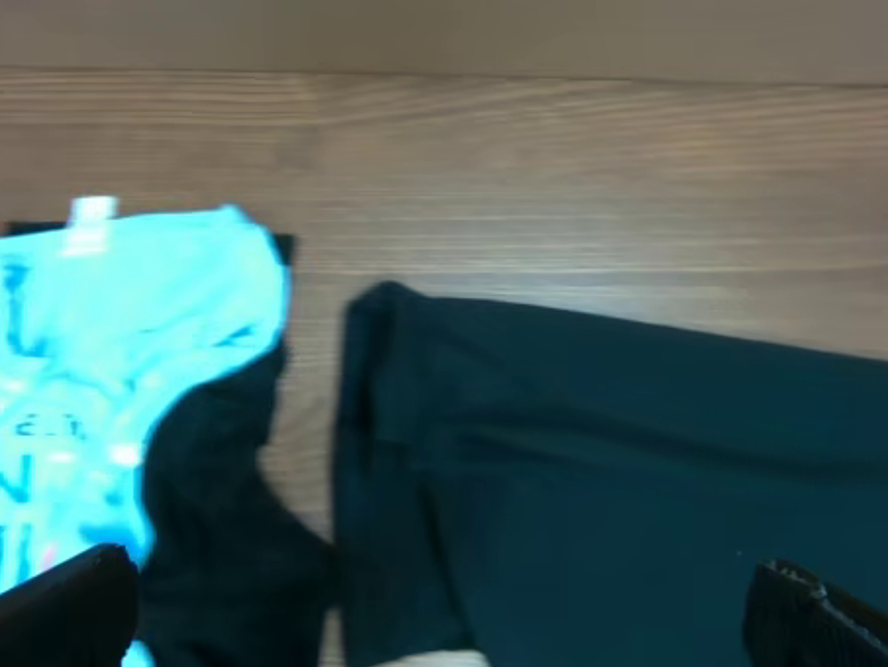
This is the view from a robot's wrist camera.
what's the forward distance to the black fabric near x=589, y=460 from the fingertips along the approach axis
31 cm
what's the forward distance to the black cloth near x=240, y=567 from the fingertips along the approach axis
24 cm
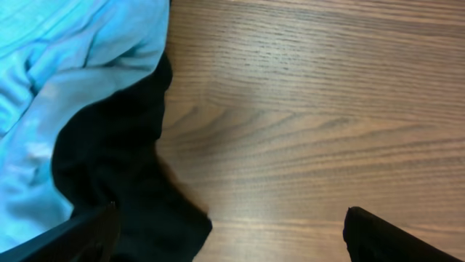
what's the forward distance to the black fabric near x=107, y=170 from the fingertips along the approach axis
10 cm
